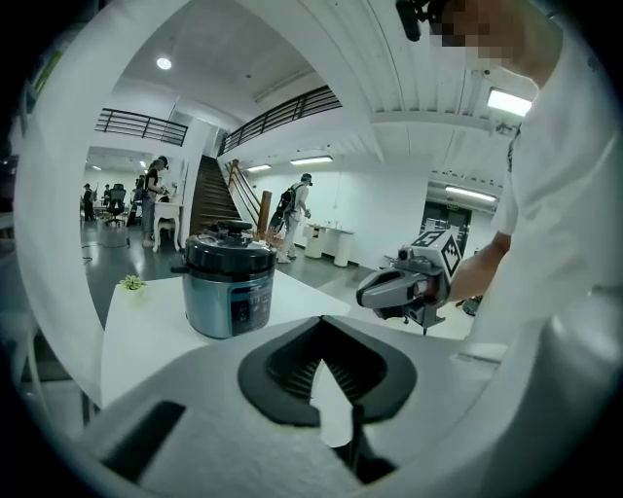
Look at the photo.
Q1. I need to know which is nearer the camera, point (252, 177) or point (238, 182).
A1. Point (238, 182).

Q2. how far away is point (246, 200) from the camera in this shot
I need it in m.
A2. 3.73 metres.

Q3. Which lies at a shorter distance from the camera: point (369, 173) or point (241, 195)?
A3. Point (369, 173).

